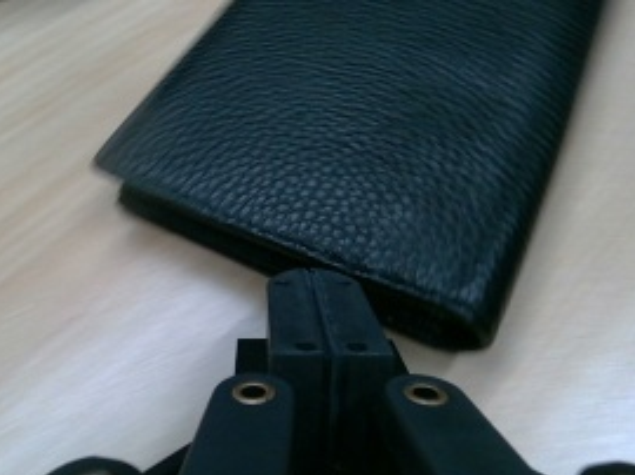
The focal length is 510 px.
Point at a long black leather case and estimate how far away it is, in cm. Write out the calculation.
Pixel: (339, 142)
Endpoints: (181, 61), (544, 182)
Size in the image = sqrt((544 - 181)**2 + (182 - 61)**2) = 383 px
True size ~ 9.9 cm
Depth = focal length * true size / size in the image = 510 * 9.9 / 383 = 13.2 cm
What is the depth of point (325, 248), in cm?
10.2
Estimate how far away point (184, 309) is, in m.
0.119
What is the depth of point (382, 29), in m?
0.142
